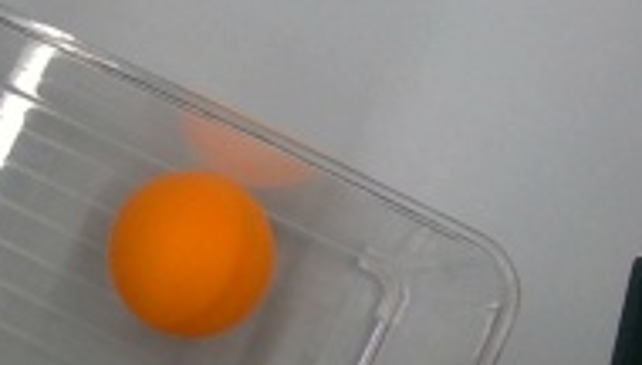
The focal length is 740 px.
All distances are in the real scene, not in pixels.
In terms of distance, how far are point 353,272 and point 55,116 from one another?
9.7 cm

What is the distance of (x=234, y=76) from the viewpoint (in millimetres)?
216

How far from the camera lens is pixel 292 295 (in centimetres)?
20.8

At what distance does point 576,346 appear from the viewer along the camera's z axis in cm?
21.7

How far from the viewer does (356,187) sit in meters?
0.215

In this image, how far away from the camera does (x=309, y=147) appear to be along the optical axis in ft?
0.706

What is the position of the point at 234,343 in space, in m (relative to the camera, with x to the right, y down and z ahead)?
(-0.024, 0.045, 0.204)

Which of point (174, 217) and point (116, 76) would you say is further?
point (116, 76)

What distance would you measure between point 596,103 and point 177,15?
0.401 feet

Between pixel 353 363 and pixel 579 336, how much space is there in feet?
0.207

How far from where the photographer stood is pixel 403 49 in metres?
0.222

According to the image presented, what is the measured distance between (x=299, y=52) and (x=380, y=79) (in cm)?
2.5

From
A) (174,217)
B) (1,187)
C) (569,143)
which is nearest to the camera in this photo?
(174,217)

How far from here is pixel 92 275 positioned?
0.201m

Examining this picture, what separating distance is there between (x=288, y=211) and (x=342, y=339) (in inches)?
1.54

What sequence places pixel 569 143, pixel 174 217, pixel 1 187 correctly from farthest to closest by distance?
1. pixel 569 143
2. pixel 1 187
3. pixel 174 217

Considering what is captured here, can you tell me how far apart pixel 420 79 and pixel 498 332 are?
7.5cm

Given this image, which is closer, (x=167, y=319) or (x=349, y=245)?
(x=167, y=319)

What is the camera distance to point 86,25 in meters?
0.213

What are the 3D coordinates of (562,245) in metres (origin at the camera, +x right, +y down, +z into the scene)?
(0.066, 0.018, 0.220)

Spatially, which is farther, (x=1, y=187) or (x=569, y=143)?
(x=569, y=143)

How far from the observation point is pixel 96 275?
0.201 meters

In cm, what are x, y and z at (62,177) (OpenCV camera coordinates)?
(-7.4, -0.2, 20.3)
